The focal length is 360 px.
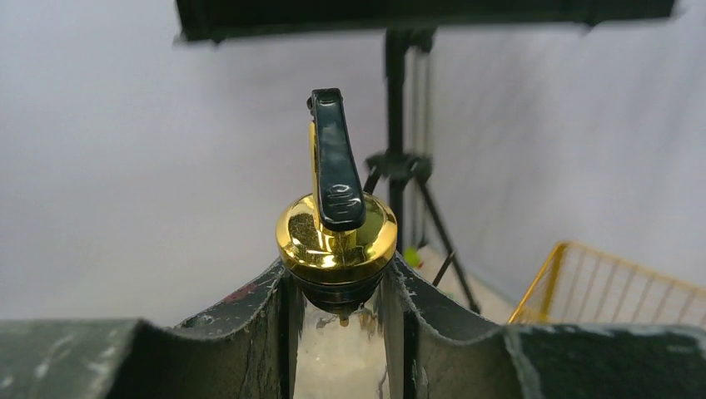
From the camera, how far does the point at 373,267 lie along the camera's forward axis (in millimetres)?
93

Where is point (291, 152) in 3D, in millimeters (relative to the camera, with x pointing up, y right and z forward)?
(78, -97, 570)

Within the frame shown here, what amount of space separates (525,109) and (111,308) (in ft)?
2.174

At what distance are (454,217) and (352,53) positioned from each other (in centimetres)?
36.0

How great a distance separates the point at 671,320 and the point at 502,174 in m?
0.278

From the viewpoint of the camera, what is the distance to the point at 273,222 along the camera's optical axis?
60.4 centimetres

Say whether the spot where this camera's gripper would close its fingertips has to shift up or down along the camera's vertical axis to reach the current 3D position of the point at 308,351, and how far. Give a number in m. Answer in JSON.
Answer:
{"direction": "down", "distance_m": 0.202}

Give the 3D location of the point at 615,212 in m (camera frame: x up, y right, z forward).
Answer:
(-0.013, 0.328, 0.446)

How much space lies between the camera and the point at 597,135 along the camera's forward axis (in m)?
0.440

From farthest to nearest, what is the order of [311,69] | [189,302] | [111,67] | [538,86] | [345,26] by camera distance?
[189,302] > [311,69] > [538,86] > [111,67] > [345,26]

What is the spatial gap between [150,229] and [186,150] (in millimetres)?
125

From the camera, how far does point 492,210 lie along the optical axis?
618mm

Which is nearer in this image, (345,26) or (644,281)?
(345,26)

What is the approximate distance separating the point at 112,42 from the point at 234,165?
204 millimetres

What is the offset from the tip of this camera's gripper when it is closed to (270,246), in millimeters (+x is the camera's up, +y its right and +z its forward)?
(-56, -138, 471)

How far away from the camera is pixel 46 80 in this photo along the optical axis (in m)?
0.386

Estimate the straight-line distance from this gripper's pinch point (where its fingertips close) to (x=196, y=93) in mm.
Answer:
409

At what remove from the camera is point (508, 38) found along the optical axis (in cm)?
49.9

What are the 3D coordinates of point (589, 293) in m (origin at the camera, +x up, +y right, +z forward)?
(-0.128, 0.329, 0.496)

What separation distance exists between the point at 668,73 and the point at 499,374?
46.9 centimetres

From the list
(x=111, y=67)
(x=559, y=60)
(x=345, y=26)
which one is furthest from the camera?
(x=559, y=60)

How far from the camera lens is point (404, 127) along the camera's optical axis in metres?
0.375

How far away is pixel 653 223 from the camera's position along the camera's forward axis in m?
0.413

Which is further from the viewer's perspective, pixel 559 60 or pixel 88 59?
pixel 559 60

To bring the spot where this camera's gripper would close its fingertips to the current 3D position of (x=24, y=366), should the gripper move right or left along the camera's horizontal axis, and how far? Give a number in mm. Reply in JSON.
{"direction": "left", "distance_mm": 25}

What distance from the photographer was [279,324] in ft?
0.295

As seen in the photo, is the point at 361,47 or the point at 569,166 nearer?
the point at 569,166
